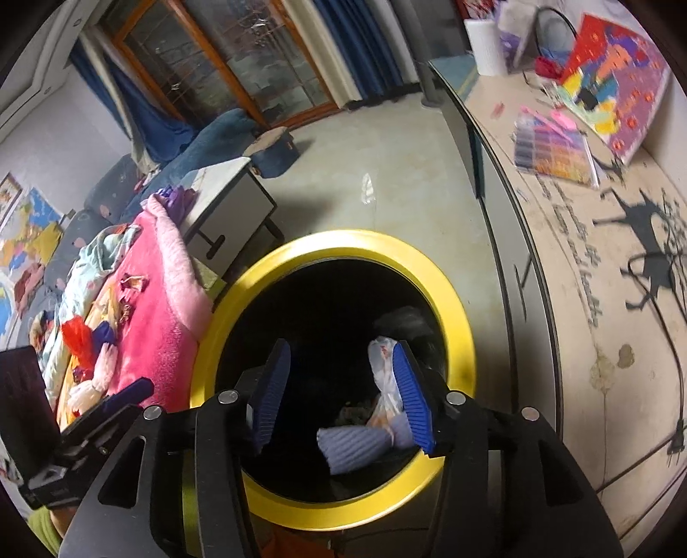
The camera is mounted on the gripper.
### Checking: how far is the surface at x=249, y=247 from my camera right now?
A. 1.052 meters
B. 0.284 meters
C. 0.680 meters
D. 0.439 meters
A

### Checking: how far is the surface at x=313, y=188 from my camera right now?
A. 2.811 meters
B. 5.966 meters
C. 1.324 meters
C

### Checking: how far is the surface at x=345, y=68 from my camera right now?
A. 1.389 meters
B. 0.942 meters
A

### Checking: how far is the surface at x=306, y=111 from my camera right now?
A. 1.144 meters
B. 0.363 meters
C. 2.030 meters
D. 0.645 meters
C

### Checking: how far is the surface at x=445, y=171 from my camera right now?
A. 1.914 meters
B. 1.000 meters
B

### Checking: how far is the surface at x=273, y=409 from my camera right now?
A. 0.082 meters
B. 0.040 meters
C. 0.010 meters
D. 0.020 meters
A

